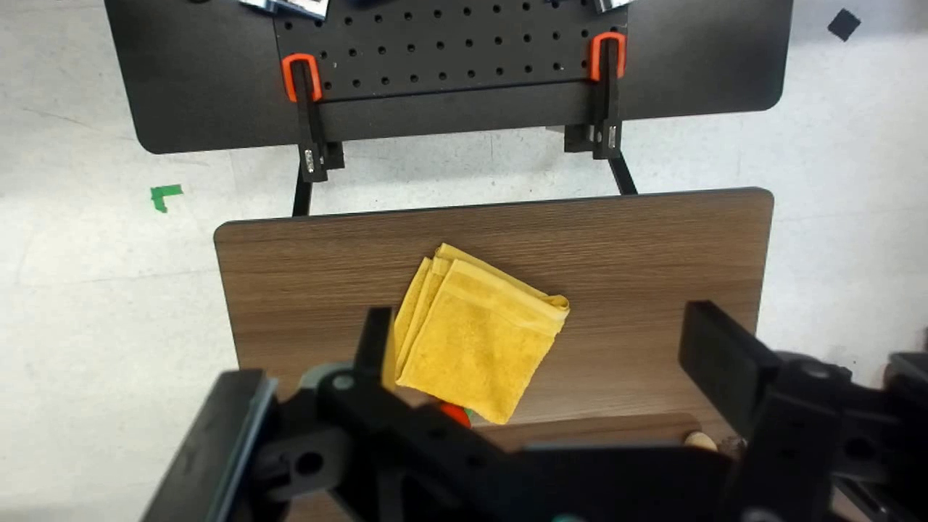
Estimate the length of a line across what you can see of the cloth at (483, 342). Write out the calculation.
Actual size ≈ 17.8 cm
Opposite edges: (401, 305), (538, 367)
Size in pixels = √((538 − 401)² + (367 − 305)²) = 150 px
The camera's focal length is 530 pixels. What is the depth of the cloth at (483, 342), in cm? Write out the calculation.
Distance from the camera = focal length × actual size ÷ size in pixels = 530 × 17.8 ÷ 150 = 62.9 cm
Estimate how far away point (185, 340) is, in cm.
142.5
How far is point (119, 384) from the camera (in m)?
1.460
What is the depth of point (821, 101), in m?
1.253
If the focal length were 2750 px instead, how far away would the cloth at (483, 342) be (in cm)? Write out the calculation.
Distance from the camera = focal length × actual size ÷ size in pixels = 2750 × 17.8 ÷ 150 = 326.3 cm
